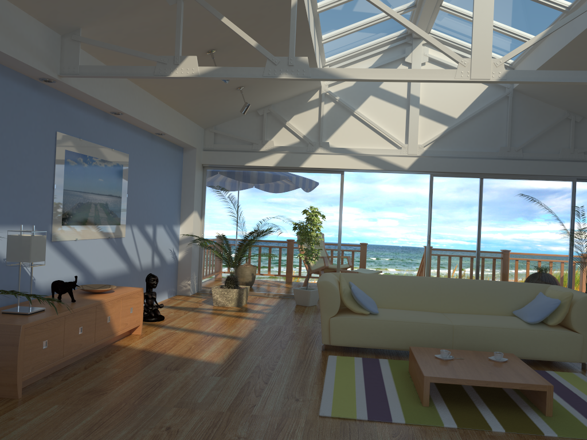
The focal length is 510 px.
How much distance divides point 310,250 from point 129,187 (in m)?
2.64

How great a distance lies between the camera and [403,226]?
14.1m

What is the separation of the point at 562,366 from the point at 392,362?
1549 mm

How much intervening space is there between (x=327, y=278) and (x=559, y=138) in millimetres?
4728

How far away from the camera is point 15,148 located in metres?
3.81

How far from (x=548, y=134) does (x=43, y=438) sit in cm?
732

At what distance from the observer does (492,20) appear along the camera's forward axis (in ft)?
11.9

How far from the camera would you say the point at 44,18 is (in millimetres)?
3698

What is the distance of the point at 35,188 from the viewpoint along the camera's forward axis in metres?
4.08

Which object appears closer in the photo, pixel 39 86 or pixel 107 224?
pixel 39 86

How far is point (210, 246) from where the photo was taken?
7.36 m

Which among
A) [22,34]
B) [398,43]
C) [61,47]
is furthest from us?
[398,43]

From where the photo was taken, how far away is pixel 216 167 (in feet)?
26.1

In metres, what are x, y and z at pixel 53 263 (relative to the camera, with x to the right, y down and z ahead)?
(-2.07, 0.37, 4.37)

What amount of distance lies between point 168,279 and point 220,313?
1.34 m

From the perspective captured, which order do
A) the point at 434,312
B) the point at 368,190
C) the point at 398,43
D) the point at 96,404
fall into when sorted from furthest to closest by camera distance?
the point at 368,190 → the point at 398,43 → the point at 434,312 → the point at 96,404

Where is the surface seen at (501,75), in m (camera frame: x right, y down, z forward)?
(1.48, -1.03, 3.63)

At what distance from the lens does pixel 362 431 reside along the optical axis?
2877 millimetres

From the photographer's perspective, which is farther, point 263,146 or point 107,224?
point 263,146

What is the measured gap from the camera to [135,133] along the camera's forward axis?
19.4 ft

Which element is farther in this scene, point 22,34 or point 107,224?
point 107,224

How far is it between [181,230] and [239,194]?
1061mm

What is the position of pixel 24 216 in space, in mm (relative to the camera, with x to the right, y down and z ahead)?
(-2093, -29, 3953)
